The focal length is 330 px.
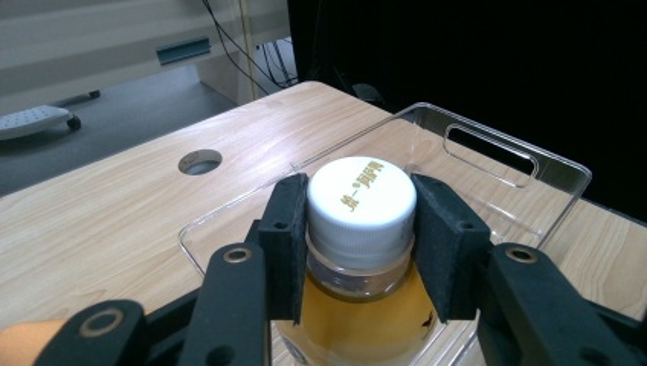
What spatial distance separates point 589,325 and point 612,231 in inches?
13.33

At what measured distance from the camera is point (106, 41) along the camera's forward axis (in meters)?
1.121

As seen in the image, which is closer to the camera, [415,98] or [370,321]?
[370,321]

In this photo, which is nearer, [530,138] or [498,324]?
[498,324]

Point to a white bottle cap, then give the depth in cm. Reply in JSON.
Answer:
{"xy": [359, 252], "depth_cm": 7.7}

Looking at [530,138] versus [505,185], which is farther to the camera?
[530,138]

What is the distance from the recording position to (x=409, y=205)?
0.080 m

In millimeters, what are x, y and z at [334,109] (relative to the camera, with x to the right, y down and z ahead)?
(18, -106, 479)

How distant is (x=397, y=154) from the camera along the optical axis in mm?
356

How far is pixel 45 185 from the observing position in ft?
1.156

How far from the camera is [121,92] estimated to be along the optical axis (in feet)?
6.109

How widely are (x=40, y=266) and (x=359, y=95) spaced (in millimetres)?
1511

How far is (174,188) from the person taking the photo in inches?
13.67

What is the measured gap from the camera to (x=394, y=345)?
0.267 feet

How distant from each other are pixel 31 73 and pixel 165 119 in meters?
0.611

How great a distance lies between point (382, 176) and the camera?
0.285 feet

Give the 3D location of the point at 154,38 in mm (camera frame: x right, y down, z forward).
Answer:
(-622, -533, 1215)
